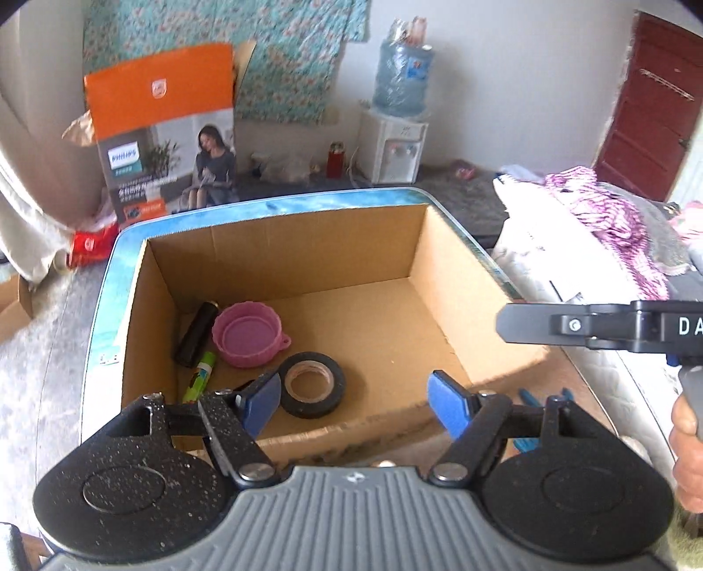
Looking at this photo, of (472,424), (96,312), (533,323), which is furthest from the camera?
(96,312)

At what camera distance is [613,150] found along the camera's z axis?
196.4 centimetres

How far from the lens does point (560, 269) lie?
20.28 inches

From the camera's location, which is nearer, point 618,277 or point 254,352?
point 254,352

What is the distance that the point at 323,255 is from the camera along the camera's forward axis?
36.8cm

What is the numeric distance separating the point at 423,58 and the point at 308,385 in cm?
151.6

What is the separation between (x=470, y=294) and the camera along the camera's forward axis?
31.9 cm

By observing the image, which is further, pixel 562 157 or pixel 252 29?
pixel 562 157

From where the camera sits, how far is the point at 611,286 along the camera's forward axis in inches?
16.21

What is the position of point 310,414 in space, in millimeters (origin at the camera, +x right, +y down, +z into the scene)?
(-39, 103, 281)

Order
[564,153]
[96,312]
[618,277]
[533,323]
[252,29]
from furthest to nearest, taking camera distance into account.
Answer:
[564,153]
[252,29]
[618,277]
[96,312]
[533,323]

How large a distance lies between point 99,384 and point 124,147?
81.3 cm

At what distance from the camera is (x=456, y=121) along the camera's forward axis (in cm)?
168.7

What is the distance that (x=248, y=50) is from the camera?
28.76 inches

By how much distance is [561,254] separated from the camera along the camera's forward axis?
514 mm

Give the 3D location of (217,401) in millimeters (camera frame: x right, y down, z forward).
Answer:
(-41, 31, 90)

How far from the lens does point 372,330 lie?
369 millimetres

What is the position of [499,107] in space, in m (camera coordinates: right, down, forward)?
(0.923, -1.222, 1.663)

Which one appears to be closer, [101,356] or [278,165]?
[101,356]

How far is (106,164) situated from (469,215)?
1.566m

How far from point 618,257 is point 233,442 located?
23.30 inches

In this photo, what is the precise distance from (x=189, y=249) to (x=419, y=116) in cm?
150.4

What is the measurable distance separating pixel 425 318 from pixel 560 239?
343 mm
